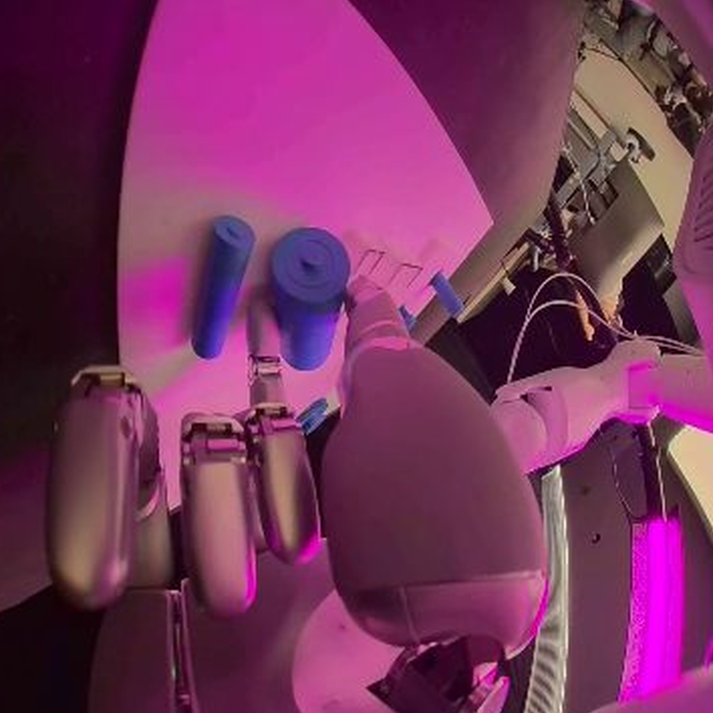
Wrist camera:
<question>Along the viewing direction, how far away is the slimmer blue peg? Round it.</question>
<answer>Roughly 8 cm.</answer>
<question>What is the maximum extent of the slimmer blue peg? Round it.</question>
<answer>That's around 5 cm.</answer>
<question>In this picture, how far from the camera is the blue cylinder? Round it.</question>
<answer>It's 11 cm away.</answer>
